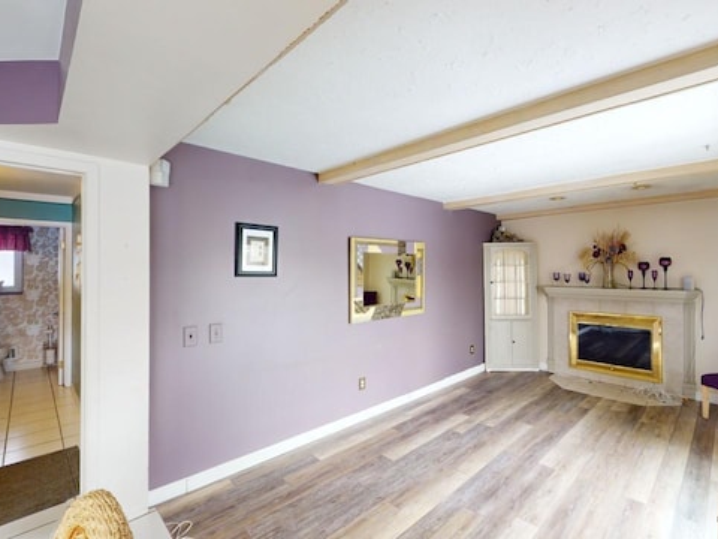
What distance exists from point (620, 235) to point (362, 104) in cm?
399

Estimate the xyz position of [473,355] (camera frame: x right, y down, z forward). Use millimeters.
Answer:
(1633, 1212, 4772)

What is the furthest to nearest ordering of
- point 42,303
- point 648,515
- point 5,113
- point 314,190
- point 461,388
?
point 42,303
point 461,388
point 314,190
point 648,515
point 5,113

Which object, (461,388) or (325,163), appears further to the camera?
(461,388)

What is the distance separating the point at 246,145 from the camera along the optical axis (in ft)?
8.20

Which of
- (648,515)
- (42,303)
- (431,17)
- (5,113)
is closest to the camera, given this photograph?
(431,17)

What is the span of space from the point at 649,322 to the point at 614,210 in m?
1.44

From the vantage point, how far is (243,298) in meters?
2.71

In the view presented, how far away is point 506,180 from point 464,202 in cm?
96

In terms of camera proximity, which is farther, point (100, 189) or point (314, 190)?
point (314, 190)

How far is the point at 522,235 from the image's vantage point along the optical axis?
506cm

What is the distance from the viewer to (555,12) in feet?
3.62

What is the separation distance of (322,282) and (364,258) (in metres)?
0.54

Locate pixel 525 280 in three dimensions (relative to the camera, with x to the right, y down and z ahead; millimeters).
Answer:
(2443, 167, 4852)

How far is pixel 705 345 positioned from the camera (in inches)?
139

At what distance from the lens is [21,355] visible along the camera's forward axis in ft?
18.6

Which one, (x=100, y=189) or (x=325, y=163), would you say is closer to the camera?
(x=100, y=189)

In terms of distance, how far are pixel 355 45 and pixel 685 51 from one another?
128 cm

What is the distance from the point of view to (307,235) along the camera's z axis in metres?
3.07

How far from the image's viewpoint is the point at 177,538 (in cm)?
199

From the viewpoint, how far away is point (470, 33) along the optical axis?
4.06 ft

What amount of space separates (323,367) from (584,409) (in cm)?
275

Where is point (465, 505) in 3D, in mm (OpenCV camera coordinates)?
(689, 1493, 2155)
